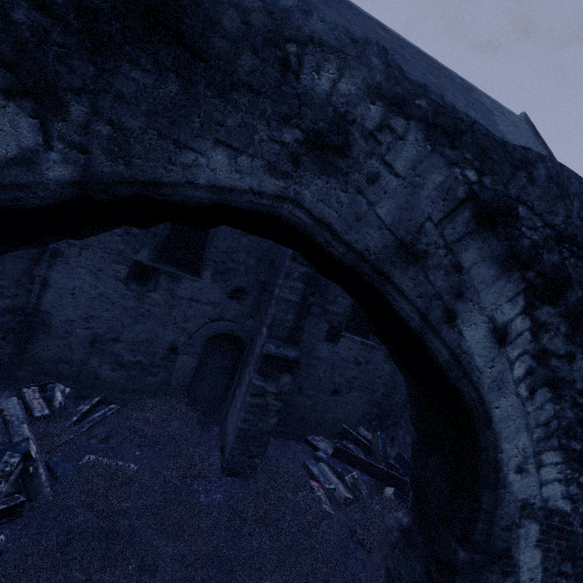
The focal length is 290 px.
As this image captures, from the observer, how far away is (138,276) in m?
5.46

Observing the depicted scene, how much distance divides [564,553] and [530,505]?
62 centimetres

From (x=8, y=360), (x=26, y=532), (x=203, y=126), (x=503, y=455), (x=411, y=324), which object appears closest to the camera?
(x=203, y=126)

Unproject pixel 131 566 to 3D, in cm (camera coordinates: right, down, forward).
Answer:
(-148, 255, 270)

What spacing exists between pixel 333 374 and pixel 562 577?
452cm

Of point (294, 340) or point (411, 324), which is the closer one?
point (411, 324)

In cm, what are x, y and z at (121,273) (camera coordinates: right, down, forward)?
(-314, -33, 538)

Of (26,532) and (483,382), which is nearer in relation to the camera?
(483,382)

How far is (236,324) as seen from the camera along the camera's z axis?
19.8 ft

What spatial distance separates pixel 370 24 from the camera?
9789 mm

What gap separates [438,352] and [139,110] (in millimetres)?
2346

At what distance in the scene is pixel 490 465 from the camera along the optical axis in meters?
2.22

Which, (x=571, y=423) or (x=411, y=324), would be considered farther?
(x=571, y=423)

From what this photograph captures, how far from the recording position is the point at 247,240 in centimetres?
593

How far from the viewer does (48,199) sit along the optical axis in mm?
1553

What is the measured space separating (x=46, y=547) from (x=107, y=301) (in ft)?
11.8

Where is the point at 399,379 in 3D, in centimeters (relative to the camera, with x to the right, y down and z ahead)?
(268, 218, 723)

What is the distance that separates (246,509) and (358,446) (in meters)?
3.56

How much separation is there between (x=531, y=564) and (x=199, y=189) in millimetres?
3770

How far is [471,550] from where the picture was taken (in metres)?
2.23

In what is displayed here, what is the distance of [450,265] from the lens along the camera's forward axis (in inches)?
77.6

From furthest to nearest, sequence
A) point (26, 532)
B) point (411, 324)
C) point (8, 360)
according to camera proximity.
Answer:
1. point (8, 360)
2. point (26, 532)
3. point (411, 324)

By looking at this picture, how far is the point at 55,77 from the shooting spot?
1470 millimetres
